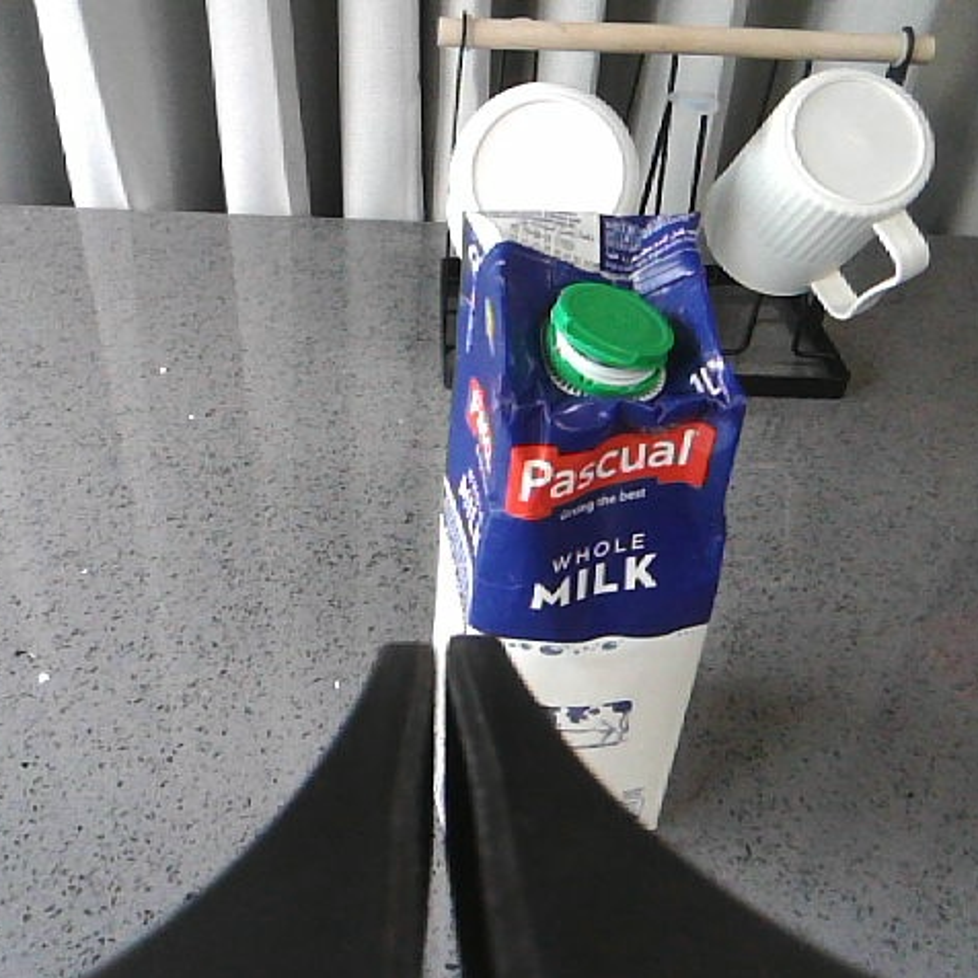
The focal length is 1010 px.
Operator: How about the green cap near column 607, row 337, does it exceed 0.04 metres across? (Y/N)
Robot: N
